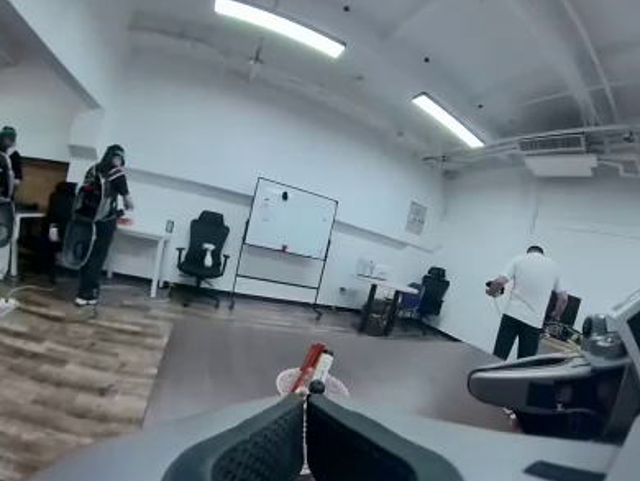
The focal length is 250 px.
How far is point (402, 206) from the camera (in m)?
4.064
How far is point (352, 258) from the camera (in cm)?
395.9
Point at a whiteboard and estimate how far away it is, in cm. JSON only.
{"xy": [292, 220], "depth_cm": 331.7}
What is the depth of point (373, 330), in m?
3.547
